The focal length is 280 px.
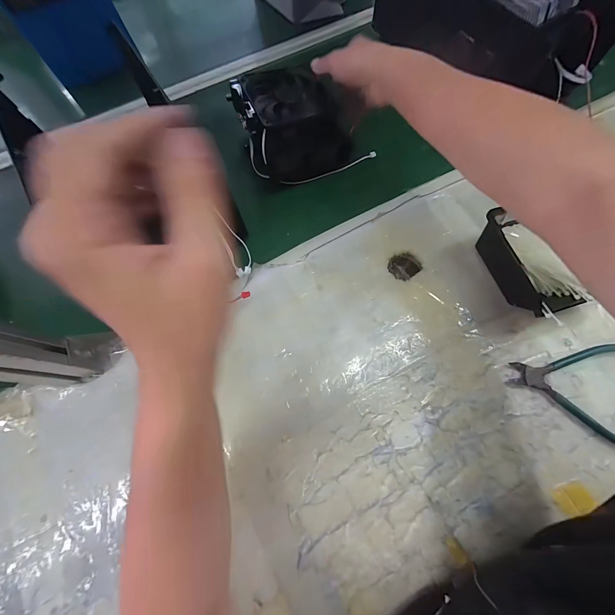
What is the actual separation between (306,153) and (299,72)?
123mm

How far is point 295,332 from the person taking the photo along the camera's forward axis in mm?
360

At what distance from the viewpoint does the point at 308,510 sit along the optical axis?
0.29 metres

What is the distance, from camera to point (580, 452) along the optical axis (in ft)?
0.98

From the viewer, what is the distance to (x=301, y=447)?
315mm

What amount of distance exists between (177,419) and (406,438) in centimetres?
26.0

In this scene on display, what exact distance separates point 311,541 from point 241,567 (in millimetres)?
74

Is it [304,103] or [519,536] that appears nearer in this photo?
[519,536]

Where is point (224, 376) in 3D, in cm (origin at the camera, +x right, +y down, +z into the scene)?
(-10.0, 8.3, 33.6)

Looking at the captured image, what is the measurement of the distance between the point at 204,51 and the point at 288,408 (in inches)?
31.90

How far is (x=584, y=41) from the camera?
1.439ft

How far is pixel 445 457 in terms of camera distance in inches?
11.98

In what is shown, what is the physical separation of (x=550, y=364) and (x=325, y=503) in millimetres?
304

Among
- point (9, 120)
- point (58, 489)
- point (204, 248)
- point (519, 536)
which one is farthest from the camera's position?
point (9, 120)

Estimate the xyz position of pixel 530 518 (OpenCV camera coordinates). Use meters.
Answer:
(0.224, 0.212, 0.279)

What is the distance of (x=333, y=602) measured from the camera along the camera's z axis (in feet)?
0.89

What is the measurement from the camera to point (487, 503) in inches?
11.32

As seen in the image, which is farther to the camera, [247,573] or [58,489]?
[58,489]

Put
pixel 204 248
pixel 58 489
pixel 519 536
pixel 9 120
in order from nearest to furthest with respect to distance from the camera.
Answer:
pixel 204 248
pixel 519 536
pixel 58 489
pixel 9 120

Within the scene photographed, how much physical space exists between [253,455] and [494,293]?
0.36 metres

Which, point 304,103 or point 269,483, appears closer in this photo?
point 269,483

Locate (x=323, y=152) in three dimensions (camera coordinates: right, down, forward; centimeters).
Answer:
(2.5, -24.3, 43.6)

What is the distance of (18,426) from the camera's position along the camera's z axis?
1.084 ft
